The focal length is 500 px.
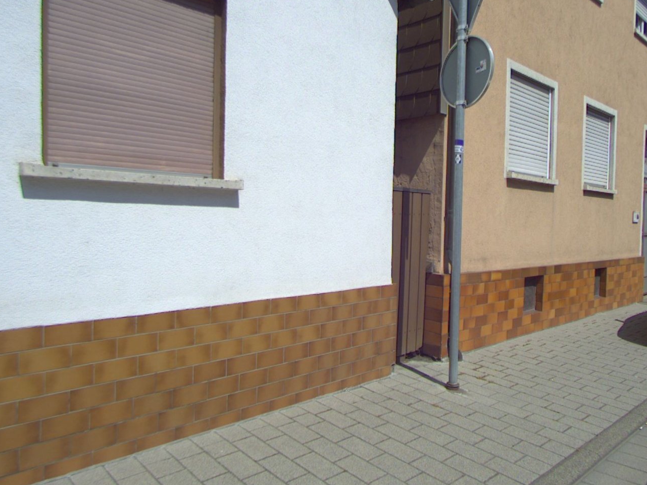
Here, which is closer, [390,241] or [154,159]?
[154,159]

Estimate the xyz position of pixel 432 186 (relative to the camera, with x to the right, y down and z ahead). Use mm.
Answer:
(1187, -585, 5357)

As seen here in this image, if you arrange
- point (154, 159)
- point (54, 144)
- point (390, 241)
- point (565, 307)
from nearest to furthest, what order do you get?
1. point (54, 144)
2. point (154, 159)
3. point (390, 241)
4. point (565, 307)

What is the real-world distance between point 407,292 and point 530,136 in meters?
3.00

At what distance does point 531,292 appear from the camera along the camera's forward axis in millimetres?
6656

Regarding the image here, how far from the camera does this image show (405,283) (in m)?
5.03

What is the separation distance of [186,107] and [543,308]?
5411mm

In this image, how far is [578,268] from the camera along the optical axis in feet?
24.1

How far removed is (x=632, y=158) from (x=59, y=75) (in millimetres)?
9475

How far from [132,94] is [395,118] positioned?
331 centimetres

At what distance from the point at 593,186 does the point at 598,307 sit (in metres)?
1.89

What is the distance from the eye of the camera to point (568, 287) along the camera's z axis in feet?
23.6

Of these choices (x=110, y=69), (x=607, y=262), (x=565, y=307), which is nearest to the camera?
(x=110, y=69)

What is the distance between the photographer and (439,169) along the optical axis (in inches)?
208

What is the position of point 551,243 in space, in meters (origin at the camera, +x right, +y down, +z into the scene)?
(3.22, 0.01, 6.94)

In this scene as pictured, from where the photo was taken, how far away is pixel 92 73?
293 centimetres

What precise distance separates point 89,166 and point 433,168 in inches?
135

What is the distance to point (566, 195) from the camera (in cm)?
722

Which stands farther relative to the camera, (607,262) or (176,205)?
(607,262)

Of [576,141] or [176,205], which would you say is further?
[576,141]

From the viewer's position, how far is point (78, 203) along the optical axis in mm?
2855

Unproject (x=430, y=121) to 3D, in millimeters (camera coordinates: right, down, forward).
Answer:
(1163, -1255, 5337)

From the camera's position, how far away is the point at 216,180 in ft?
10.9
